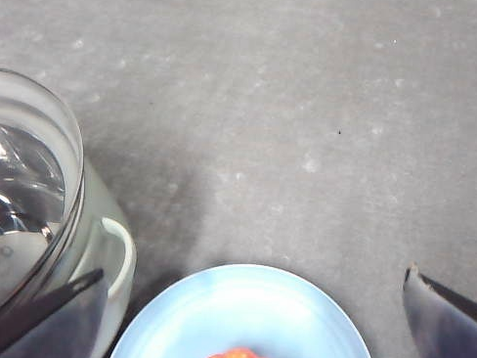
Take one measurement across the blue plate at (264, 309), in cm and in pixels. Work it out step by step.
True span ≈ 18.6 cm
Edge pixels: (115, 348), (366, 348)
Apparent span = 366 - 115 = 251 px
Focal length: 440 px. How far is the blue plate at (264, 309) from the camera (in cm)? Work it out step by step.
Distance from the camera = focal length · true span / apparent span = 440 · 18.6 / 251 = 32.6 cm
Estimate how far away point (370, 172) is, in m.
0.44
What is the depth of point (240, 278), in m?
0.36
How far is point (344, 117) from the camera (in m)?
0.48
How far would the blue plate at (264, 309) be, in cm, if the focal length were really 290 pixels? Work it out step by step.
Distance from the camera = focal length · true span / apparent span = 290 · 18.6 / 251 = 21.5 cm
